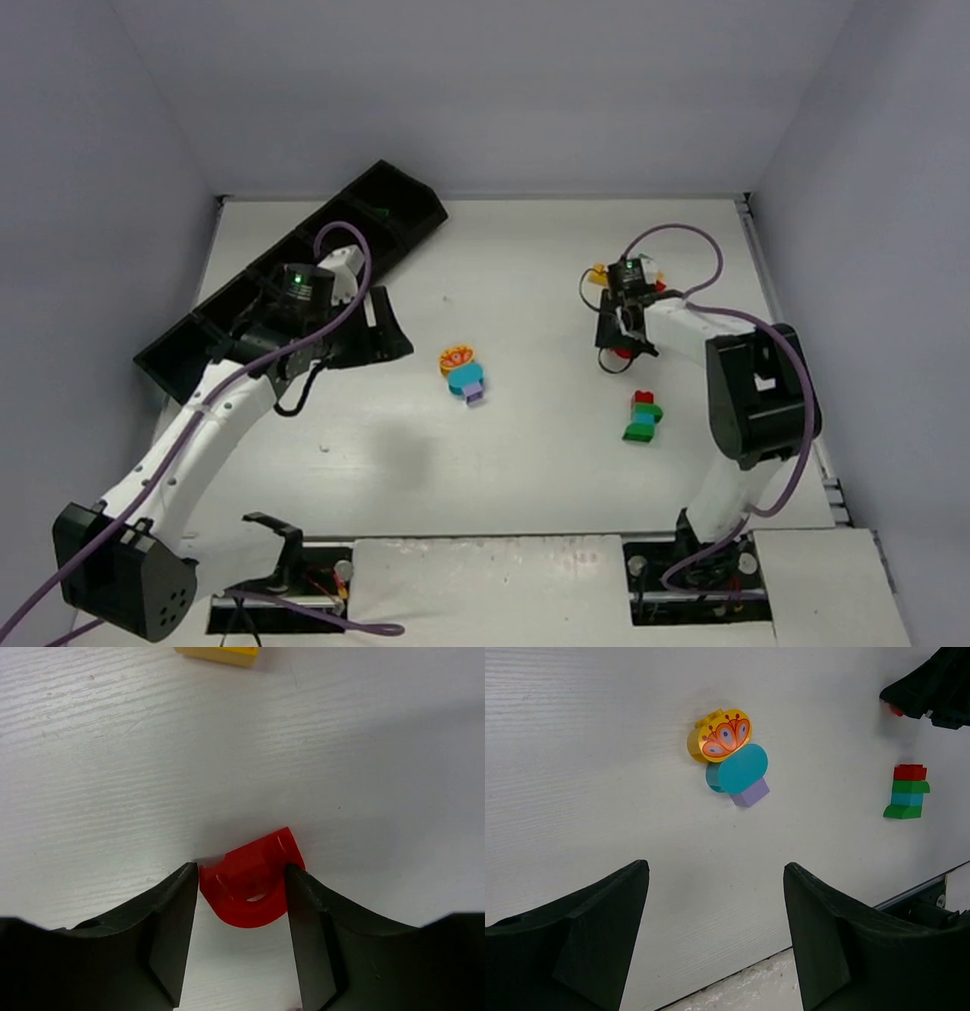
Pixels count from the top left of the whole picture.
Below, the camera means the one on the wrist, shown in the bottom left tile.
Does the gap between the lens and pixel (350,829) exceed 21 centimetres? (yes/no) no
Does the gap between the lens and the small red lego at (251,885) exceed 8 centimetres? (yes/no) yes
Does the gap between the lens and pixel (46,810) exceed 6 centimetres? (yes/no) yes
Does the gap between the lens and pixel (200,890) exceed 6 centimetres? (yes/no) yes
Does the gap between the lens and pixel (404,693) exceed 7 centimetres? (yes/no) yes
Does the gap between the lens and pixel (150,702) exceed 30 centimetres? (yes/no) no
